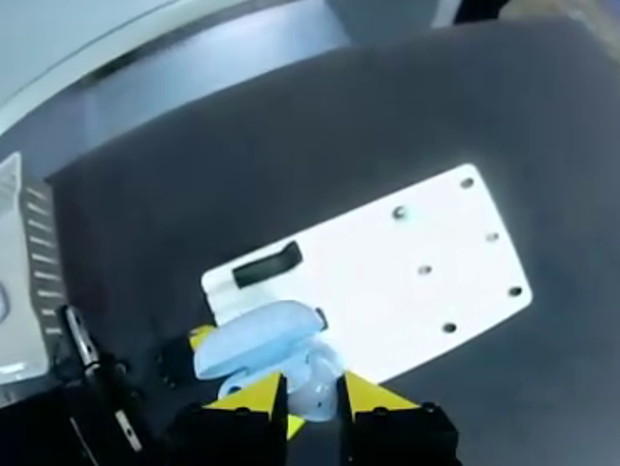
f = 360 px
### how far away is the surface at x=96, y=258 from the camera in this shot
342 millimetres.

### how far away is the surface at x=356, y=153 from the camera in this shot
348 millimetres.

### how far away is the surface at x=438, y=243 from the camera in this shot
320 millimetres.

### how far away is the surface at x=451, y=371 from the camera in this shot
301 millimetres.

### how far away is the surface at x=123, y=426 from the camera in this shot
132 millimetres.

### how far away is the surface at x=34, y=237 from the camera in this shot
299 millimetres.

